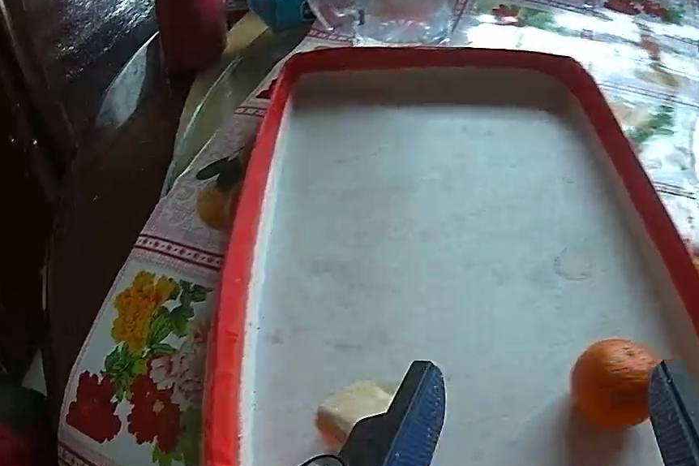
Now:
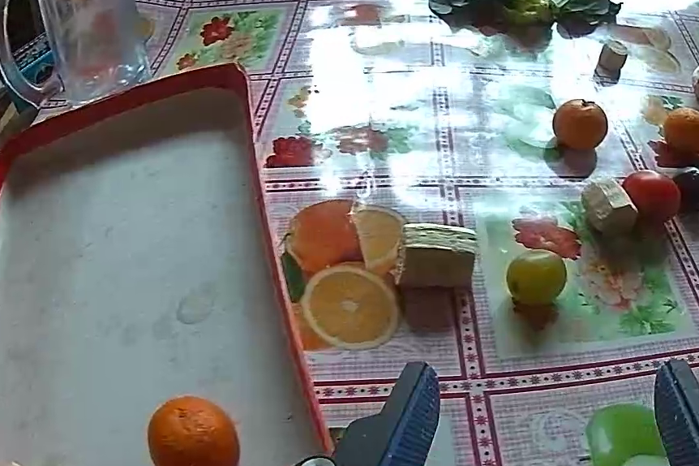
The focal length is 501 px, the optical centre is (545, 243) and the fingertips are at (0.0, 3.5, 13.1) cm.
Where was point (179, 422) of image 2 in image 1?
[628, 359]
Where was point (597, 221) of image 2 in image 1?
out of view
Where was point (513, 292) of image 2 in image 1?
out of view
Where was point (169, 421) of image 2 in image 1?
[617, 357]
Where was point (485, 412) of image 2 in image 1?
out of view
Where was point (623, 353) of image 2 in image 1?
out of view
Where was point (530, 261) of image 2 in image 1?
out of view
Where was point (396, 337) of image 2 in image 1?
out of view
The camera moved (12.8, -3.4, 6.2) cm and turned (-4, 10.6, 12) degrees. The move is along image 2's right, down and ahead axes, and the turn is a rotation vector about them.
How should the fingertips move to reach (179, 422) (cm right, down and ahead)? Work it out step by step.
Same point in image 1: (628, 359)
Lens distortion: too large to triangulate
Depth by eye ~ 12.8 cm
Right of the camera ~ -12.4 cm
Down from the camera ~ 6.1 cm
Offset = (right, down, depth) - fingertips = (-12.4, 6.1, 12.8) - (0.0, 3.5, 13.1) = (-12.4, 2.6, -0.3) cm
Between the fingers? no
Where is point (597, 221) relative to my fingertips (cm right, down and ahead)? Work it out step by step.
Same point in image 1: out of view, so can't triangulate
Depth by eye ~ 26.1 cm
Right of the camera = (x - centre x) * depth / focal length = (597 - 545) * 26.1 / 501 = 2.7 cm
Down from the camera = (y - centre y) * depth / focal length = (221 - 243) * 26.1 / 501 = -1.1 cm
Offset = (right, down, depth) - fingertips = (2.7, -1.1, 26.1) - (0.0, 3.5, 13.1) = (2.7, -4.6, 13.0) cm
Between the fingers? no
